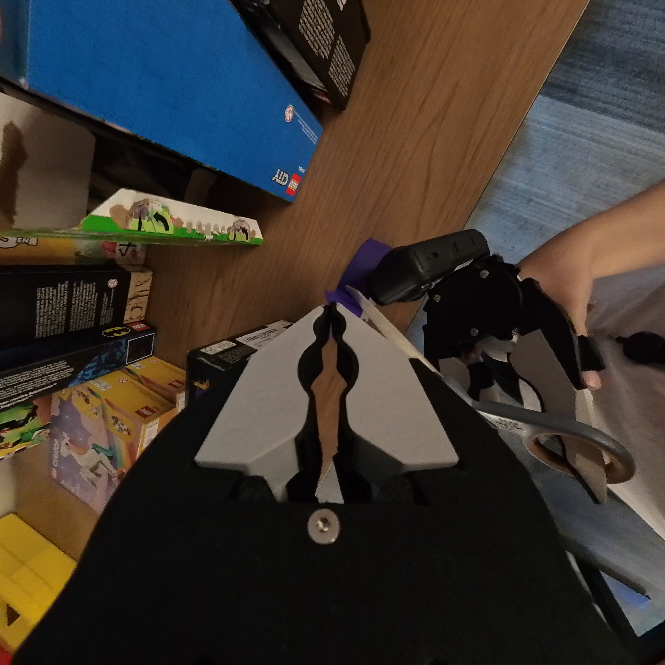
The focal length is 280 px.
Estimate the distance from the camera to the spot at column 563, row 419. Round it.
Answer:
16 centimetres
How far away from the viewer does the spot at column 580, row 163 sit? Round it.
Answer:
110 centimetres
Note to self: check how much farther the spot at column 618, row 77 is from the camera than the spot at column 656, row 314. Round it.
Answer:
75 centimetres
